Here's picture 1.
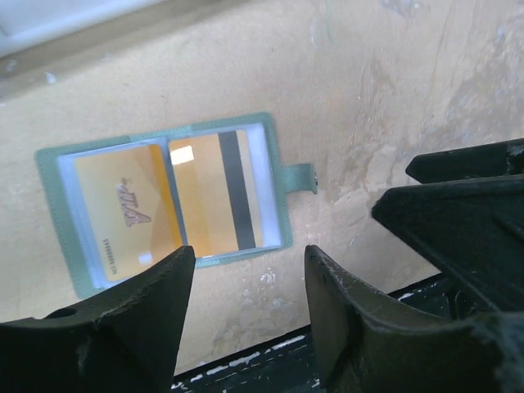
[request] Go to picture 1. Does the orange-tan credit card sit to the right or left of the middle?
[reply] left
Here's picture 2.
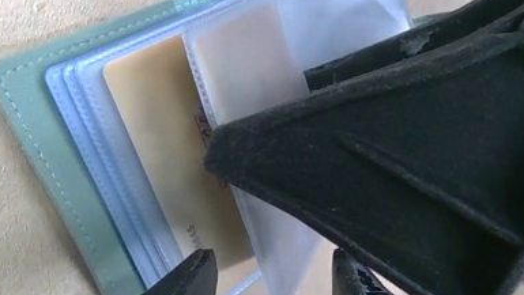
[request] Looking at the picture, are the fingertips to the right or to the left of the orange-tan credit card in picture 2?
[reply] right
